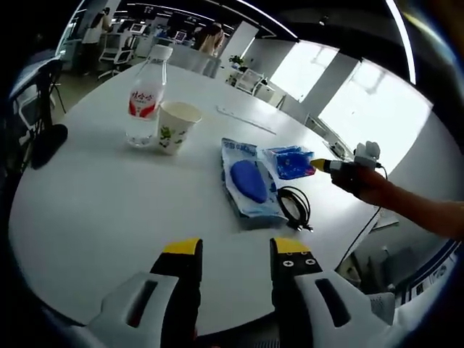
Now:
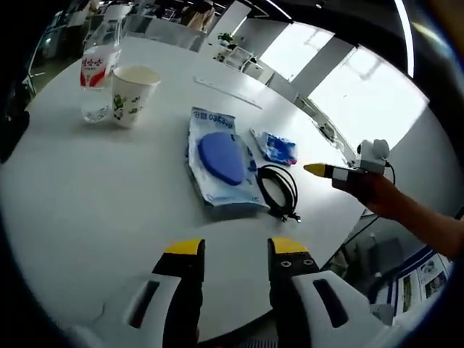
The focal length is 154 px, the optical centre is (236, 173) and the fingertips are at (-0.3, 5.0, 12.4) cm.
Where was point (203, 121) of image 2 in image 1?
[232, 150]
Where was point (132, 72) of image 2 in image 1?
[177, 108]
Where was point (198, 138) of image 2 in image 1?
[230, 165]
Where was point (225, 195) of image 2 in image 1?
[255, 210]
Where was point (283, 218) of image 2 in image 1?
[298, 228]
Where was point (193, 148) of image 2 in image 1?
[227, 173]
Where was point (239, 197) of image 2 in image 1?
[265, 212]
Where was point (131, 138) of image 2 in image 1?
[174, 163]
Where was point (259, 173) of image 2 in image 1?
[278, 193]
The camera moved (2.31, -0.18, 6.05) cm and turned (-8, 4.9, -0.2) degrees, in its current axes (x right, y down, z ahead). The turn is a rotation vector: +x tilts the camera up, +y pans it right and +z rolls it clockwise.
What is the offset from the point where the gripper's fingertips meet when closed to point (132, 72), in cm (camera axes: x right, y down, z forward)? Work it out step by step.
Same point in image 1: (177, 108)
Lens distortion: too large to triangulate
Estimated depth: about 14.5 cm
Right of the camera: about -15.0 cm
Down from the camera: about -14.5 cm
Offset = (right, down, depth) - fingertips = (-15.0, -14.5, 14.5) - (-0.3, 5.0, 12.4) = (-14.7, -19.5, 2.1) cm
Would closing now pinch that exact spot? no
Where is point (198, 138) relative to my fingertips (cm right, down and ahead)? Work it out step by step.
Same point in image 1: (230, 165)
Lens distortion: small
With the camera's turn undone = (230, 165) rotated by (8, -4.9, 0.2) degrees = (217, 143)
Shift in x = 217 - 198 = 19 px
Pixels from centre = 217 - 236 = -19 px
Depth = (focal length * move right - pixels from centre * move ahead) / shift = (154 * 2.31 - (-19) * 6.05) / 19 = (355.74 - (-114.95)) / 19 = 470.69 / 19 = 24.8 cm
Right of the camera: about -6.4 cm
Down from the camera: about -5.8 cm
Offset = (right, down, depth) - fingertips = (-6.4, -5.8, 24.8) - (-0.3, 5.0, 12.4) = (-6.1, -10.8, 12.4) cm
Would closing now pinch that exact spot? no
